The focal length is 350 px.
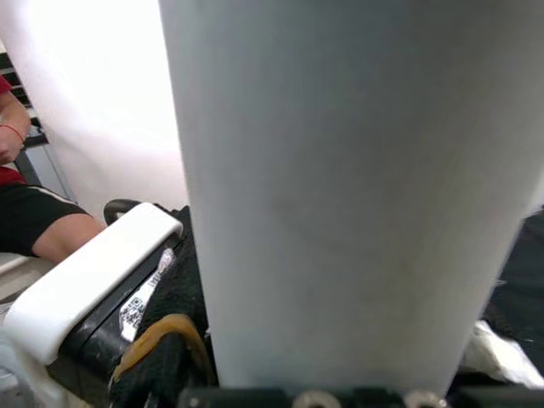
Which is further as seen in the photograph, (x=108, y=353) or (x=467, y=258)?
(x=108, y=353)

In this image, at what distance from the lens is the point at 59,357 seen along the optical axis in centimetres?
8.1

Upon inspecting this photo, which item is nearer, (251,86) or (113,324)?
(251,86)

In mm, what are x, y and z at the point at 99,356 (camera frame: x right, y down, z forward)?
(-40, 36, 79)

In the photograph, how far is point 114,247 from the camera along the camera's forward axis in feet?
0.292

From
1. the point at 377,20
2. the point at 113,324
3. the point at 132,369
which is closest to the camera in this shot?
the point at 377,20

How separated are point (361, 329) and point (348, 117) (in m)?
0.034

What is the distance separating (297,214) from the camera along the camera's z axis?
4.7 centimetres

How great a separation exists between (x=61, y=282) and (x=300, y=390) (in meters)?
0.061

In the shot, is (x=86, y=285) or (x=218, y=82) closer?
(x=218, y=82)

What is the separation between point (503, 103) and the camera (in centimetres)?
4.1

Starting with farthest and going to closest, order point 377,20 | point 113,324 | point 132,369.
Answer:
1. point 113,324
2. point 132,369
3. point 377,20

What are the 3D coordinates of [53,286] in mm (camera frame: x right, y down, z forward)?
(-53, 20, 82)

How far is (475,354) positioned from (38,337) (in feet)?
0.307

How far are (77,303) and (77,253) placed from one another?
1.3 cm

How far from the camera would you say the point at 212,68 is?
0.141 ft

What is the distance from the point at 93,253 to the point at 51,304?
0.048 feet

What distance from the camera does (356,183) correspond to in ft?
0.143

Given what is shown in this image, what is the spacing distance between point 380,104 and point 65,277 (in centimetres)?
8.2

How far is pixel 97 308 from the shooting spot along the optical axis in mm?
82

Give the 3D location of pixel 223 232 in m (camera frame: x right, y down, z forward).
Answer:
(-0.008, 0.005, 0.054)

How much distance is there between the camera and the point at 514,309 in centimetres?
33.7

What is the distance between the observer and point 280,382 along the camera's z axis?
0.061 m
